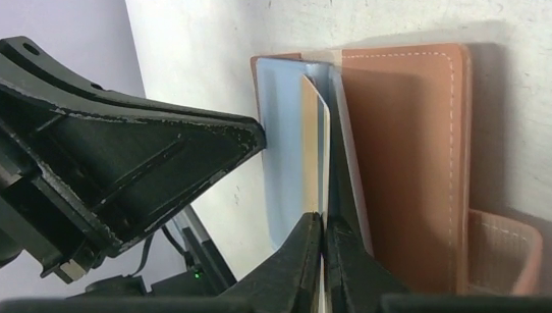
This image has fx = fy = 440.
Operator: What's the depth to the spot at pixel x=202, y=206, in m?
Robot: Estimated at 0.493 meters.
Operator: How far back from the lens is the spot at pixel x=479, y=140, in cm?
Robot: About 11.0 centimeters from the camera.
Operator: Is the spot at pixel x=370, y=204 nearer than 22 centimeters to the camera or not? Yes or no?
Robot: yes
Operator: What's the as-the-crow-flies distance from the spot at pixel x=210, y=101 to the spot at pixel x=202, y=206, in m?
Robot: About 0.176 meters, straight-line.
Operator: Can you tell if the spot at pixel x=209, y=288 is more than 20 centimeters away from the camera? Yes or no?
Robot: yes
